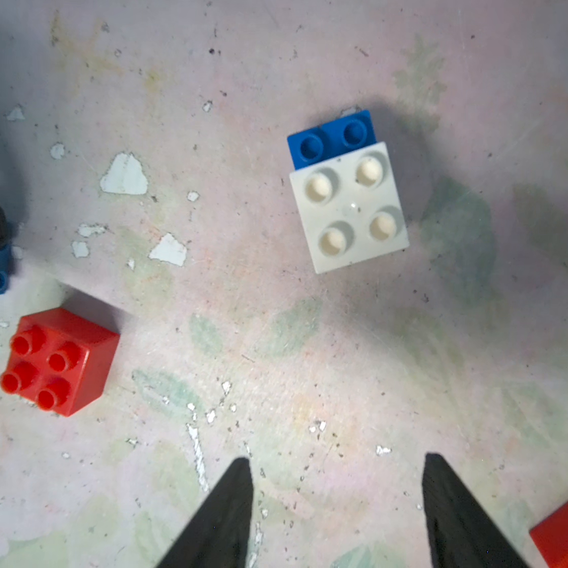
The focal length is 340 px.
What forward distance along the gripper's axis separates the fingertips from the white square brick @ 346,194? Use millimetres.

47

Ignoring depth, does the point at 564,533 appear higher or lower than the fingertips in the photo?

lower

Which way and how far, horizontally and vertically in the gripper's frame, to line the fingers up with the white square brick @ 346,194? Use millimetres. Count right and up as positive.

[5, 59]

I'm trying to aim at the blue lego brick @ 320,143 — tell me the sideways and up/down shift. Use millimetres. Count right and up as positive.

[-4, 71]

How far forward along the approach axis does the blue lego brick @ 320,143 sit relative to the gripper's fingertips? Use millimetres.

68

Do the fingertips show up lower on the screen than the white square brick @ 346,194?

yes

